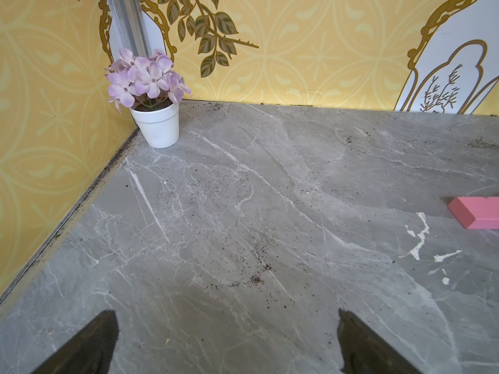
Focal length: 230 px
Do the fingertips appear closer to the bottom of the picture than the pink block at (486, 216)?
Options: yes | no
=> yes
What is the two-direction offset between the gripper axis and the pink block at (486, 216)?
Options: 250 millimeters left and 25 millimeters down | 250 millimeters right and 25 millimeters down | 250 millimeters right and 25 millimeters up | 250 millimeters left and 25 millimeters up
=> 250 millimeters right and 25 millimeters down
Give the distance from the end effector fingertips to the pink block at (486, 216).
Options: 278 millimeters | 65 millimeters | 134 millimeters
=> 278 millimeters
